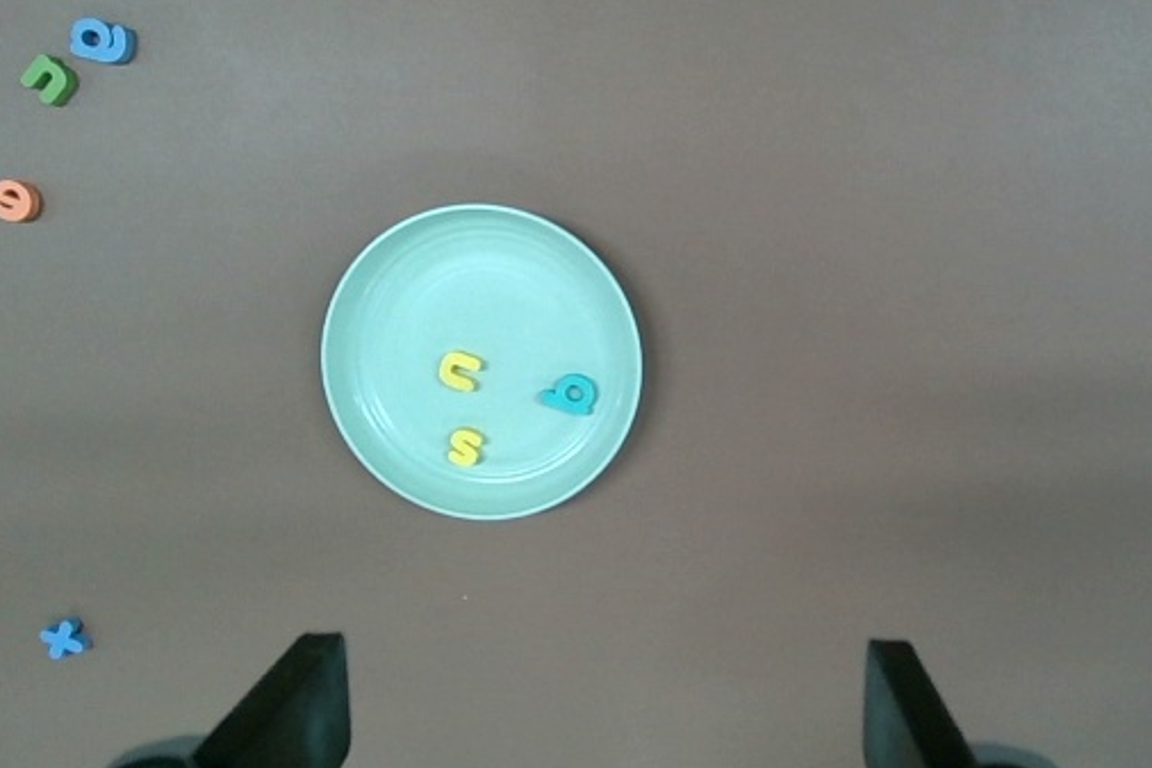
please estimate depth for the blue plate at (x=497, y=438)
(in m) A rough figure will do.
0.57 m
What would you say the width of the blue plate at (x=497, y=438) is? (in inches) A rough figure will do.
8 in
